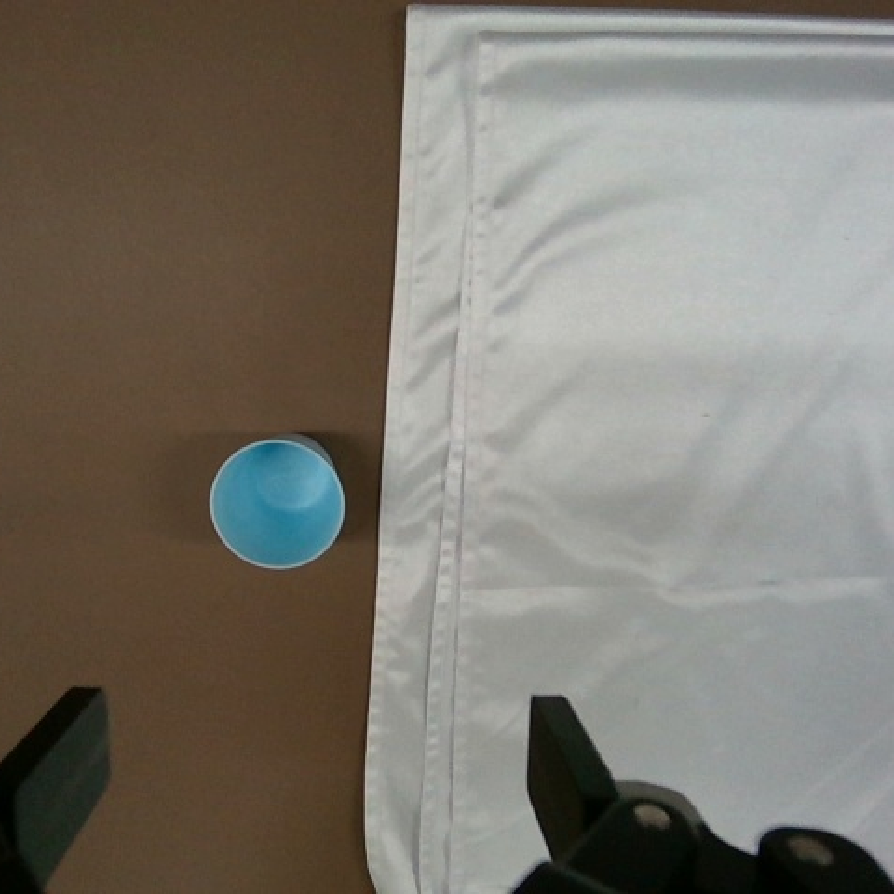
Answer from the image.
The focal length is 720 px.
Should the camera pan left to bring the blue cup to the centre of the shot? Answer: Yes.
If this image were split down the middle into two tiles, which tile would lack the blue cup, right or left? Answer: Right.
